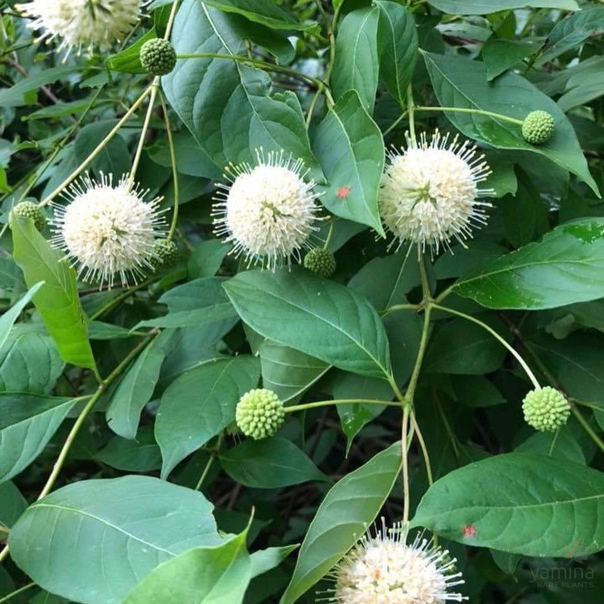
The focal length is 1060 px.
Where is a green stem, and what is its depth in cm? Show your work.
Position in the image: (173, 164)
Opposite edges: (160, 92), (173, 236)
Apparent size = √((173 − 160)² + (236 − 92)²) = 145 px
True size ≈ 4.5 cm
Distance = focal length × true size / apparent size = 1060 × 4.5 / 145 = 32.9 cm
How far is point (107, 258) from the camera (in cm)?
31.5
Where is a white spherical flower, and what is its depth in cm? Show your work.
Position in the image: (433, 192)
Opposite edges: (398, 244), (467, 141)
Apparent size = √((467 − 398)² + (244 − 141)²) = 124 px
True size ≈ 3.4 cm
Distance = focal length × true size / apparent size = 1060 × 3.4 / 124 = 29.1 cm
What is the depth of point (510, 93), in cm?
30.9
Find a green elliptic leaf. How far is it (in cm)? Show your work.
Position in the image: (505, 102)
Opposite edges: (423, 55), (597, 187)
Apparent size = √((597 − 423)² + (187 − 55)²) = 218 px
True size ≈ 6.3 cm
Distance = focal length × true size / apparent size = 1060 × 6.3 / 218 = 30.6 cm
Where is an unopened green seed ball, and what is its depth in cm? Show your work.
Position in the image: (260, 413)
Opposite edges: (252, 438), (266, 389)
Apparent size = √((266 − 252)² + (438 − 389)²) = 51 px
True size ≈ 1.3 cm
Distance = focal length × true size / apparent size = 1060 × 1.3 / 51 = 27.0 cm
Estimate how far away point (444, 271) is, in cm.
32.5
